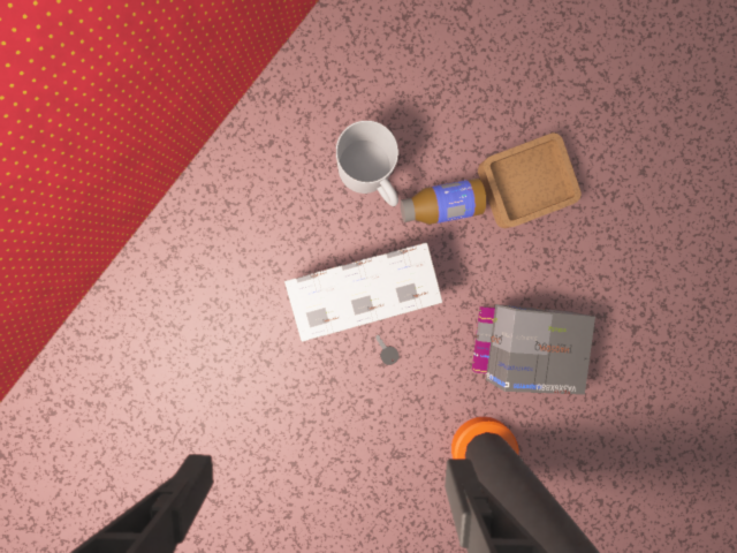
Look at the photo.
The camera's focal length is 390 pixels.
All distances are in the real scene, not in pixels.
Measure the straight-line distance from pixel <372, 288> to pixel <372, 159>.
Approximately 7.1 in
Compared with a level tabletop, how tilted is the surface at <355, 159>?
Approximately 0°
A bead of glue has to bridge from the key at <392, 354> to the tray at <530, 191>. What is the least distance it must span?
Approximately 8.7 in
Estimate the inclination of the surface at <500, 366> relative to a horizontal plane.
Approximately 79°
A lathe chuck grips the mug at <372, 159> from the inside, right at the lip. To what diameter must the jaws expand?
Approximately 2.8 in
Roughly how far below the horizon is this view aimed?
Approximately 86°
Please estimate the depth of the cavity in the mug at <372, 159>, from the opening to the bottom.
Approximately 2.7 in
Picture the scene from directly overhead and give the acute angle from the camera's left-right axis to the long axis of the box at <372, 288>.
Approximately 15°
